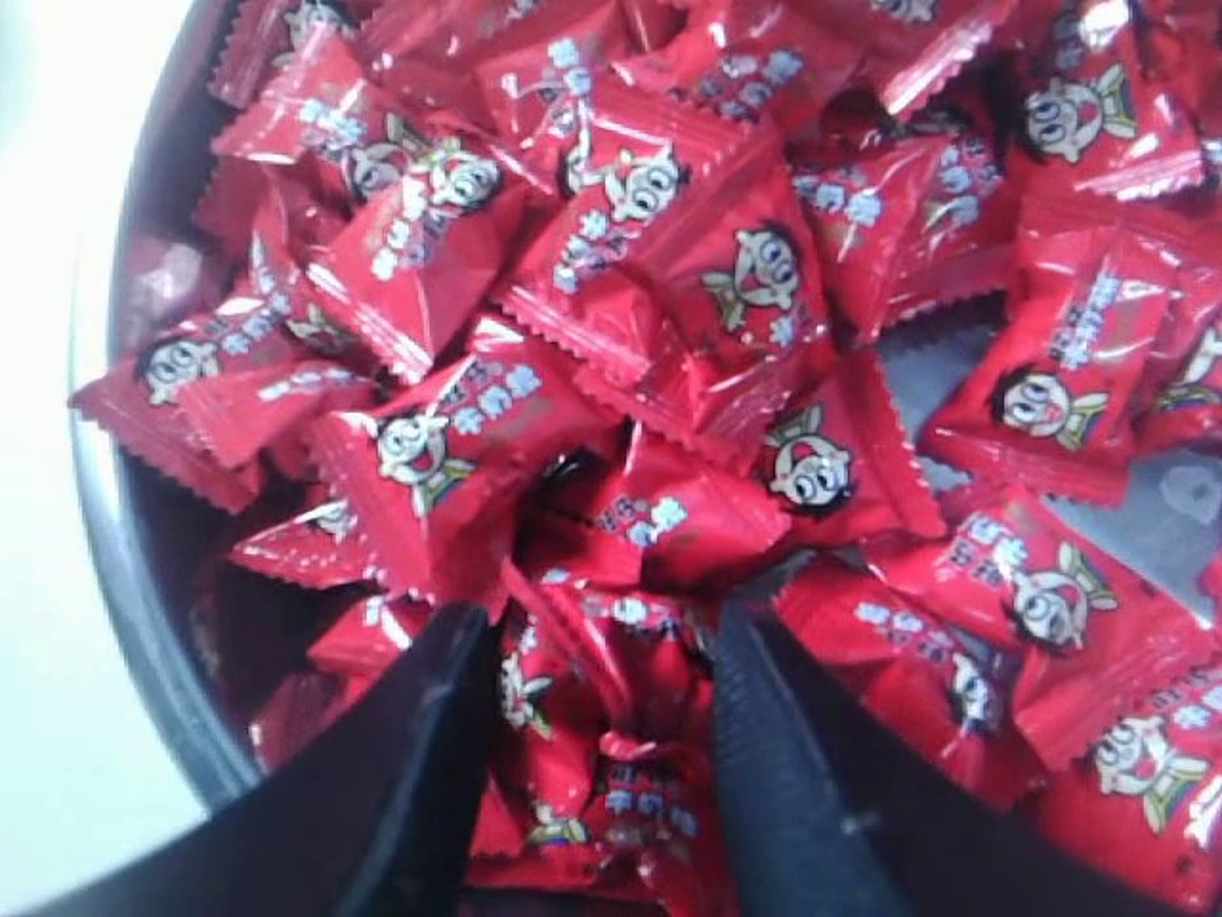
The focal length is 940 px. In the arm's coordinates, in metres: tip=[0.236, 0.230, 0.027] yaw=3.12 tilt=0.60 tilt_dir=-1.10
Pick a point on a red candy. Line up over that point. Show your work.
Red candy: pixel (1100, 639)
Where the gripper would land: (623, 662)
Offset right in the picture ~ 0.062 m
Offset up in the picture ~ 0.005 m
Picture right, in the arm's axes = (cos(yaw), sin(yaw)) = (cos(3.12), sin(3.12)) = (-1.000, 0.022)
Picture up, in the arm's axes = (-sin(yaw), cos(yaw)) = (-0.022, -1.000)
Move = offset right * picture right + offset up * picture up = 0.062 * (-1.000, 0.022) + 0.005 * (-0.022, -1.000) = (-0.062, -0.004) m
New position = tip + move = (0.236, 0.230) + (-0.062, -0.004) = (0.174, 0.226) m
Length of the move = sqrt((-0.062)**2 + (-0.004)**2) = 0.062 m
Lined up to begin with (within 0.02 m)? 0.062 >= 0.02, so no
